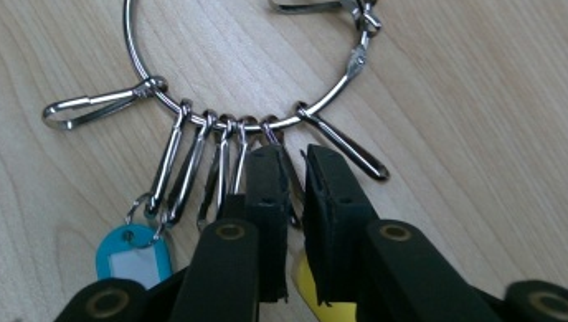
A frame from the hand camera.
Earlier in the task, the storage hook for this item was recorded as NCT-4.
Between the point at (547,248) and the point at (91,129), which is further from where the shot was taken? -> The point at (547,248).
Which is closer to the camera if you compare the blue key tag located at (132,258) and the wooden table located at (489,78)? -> The blue key tag.
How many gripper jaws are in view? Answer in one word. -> Two
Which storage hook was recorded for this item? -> The recorded storage hook was NCT-4.
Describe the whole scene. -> A large metal ring holding several silver clips lies on a light wood-grain surface. A blue tag with a pale label hangs from one clip, and part of a yellow object shows beneath the gripper. The gripper's two dark jaws reach in from the bottom, close to the clips.
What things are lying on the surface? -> A metal ring with clips, a blue tag and a yellow object
